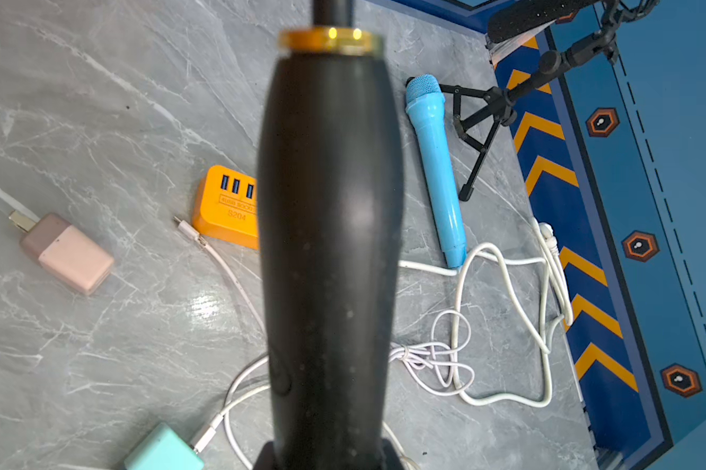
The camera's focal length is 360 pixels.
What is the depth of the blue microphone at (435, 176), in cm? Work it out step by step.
True span ≈ 23.3 cm
Edge pixels: (420, 76), (450, 268)
Apparent span = sqrt((450 - 420)^2 + (268 - 76)^2) = 194 px
Distance from the camera = focal length * true span / apparent span = 360 * 23.3 / 194 = 43.2 cm
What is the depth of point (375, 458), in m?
0.073
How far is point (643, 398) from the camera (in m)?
0.577
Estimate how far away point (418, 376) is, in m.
0.405
